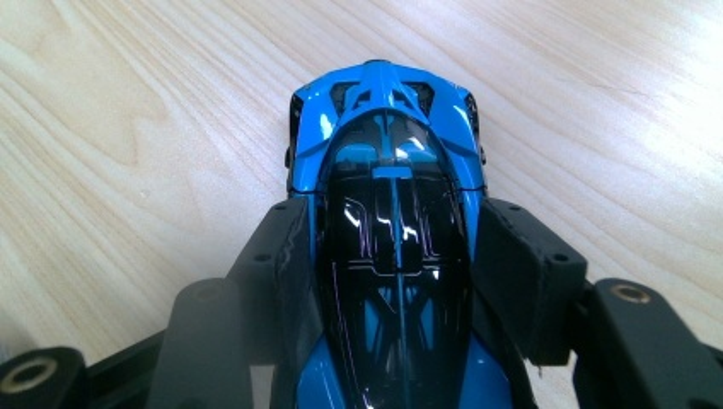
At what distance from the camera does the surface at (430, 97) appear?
13.2 centimetres.
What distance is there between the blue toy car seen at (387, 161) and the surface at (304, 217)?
2.6 centimetres.
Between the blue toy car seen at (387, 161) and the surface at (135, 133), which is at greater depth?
The surface at (135, 133).
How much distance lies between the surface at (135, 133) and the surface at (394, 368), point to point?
13.8 centimetres.
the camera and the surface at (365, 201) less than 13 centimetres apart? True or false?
True.
